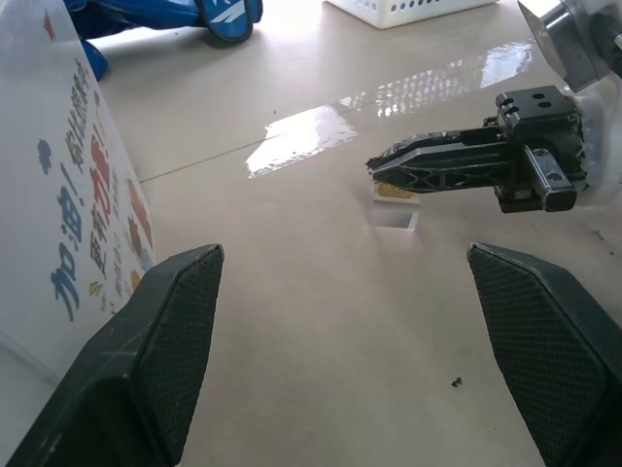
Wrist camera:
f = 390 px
checking depth order, the surface at x=337, y=272 or the surface at x=453, y=383 nearer the camera?
The surface at x=453, y=383.
Can you tell how far the surface at x=311, y=422 is from the camera?
16.5 centimeters.
How far do you reckon the surface at x=337, y=272 is from the surface at x=48, y=289?
15.9 centimeters.
How far back from the surface at x=331, y=408 is the surface at x=328, y=139 along the optical axis?
15.2 centimeters.
Is it the surface at x=48, y=289 or the surface at x=237, y=203 that's closer to the camera?
The surface at x=48, y=289.
How much distance lies between the surface at x=453, y=383 and the surface at x=237, y=203, point to point?
17.6 centimeters.
